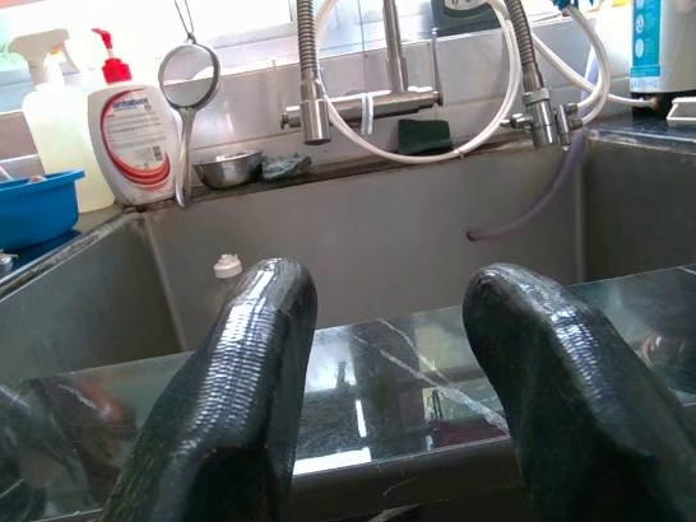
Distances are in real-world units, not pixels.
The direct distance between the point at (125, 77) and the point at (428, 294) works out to 421 millimeters.
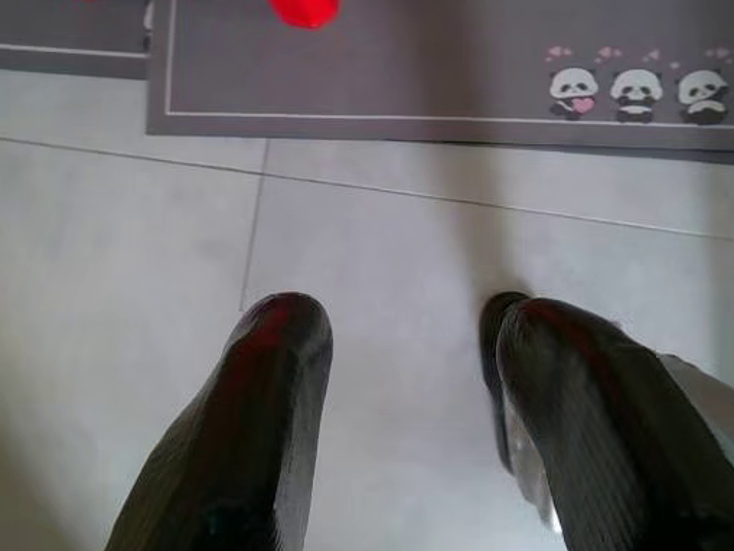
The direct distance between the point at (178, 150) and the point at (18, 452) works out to 448 millimeters.
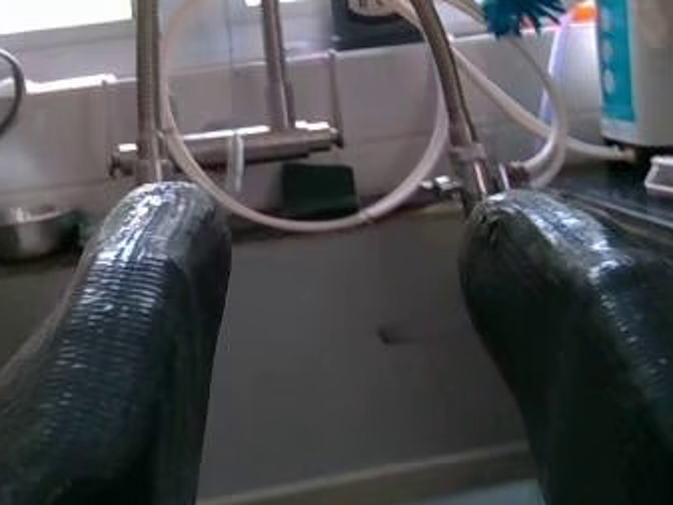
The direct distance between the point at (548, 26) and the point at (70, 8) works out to 415 millimeters.
